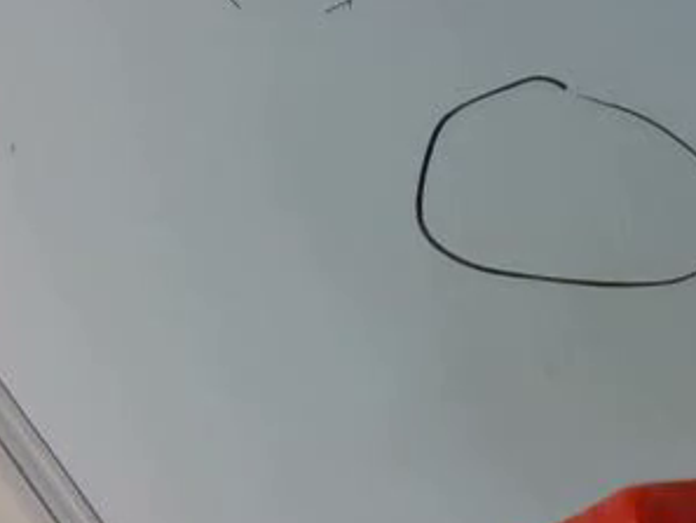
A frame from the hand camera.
The range from the camera to the circle at (x=575, y=186) is 493 millimetres.
From the point at (x=465, y=392) to the circle at (x=575, y=186) it is 93 millimetres.
In this image, the depth of the point at (x=465, y=392) is roughly 443 millimetres.
In this image, the depth of the point at (x=113, y=463) is roughly 427 millimetres.
The camera sees the point at (x=523, y=280) at a depth of 469 millimetres.
In this image, the depth of the point at (x=242, y=219) is roughly 481 millimetres.
The point at (x=242, y=219) lies at a distance from the point at (x=19, y=266) of about 73 millimetres.
